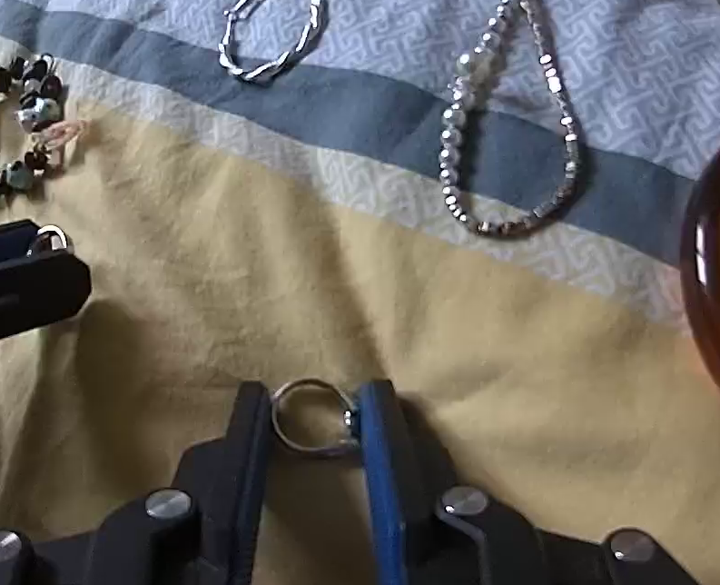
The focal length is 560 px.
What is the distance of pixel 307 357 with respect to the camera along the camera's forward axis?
0.399ft

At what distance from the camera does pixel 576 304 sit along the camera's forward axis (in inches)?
4.25

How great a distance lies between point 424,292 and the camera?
0.119m

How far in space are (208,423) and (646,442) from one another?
92 mm

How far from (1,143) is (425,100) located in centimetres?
16.4

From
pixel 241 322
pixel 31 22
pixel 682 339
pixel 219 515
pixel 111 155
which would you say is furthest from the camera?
pixel 31 22

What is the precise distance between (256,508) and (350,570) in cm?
2.9

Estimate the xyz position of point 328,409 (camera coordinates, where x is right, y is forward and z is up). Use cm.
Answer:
(-0.7, 11.7, -2.5)

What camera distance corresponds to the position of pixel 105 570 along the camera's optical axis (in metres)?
0.062

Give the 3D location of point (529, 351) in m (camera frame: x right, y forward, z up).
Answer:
(0.034, 0.107, -0.012)

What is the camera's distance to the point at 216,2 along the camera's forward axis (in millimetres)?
177

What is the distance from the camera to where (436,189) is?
127 millimetres

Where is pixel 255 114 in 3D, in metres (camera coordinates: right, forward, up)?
(-0.030, 0.153, 0.051)

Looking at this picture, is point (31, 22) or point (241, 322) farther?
point (31, 22)

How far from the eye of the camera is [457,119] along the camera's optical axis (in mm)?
132

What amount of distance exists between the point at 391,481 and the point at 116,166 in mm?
128

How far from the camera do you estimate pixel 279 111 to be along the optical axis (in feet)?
0.493

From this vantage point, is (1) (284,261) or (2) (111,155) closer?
(1) (284,261)

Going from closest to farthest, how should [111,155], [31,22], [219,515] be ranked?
[219,515] < [111,155] < [31,22]

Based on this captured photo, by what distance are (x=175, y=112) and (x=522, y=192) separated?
108mm

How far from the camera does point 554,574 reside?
0.068 metres

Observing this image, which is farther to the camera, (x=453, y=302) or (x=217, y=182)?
(x=217, y=182)

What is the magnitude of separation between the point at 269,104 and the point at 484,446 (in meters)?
0.109
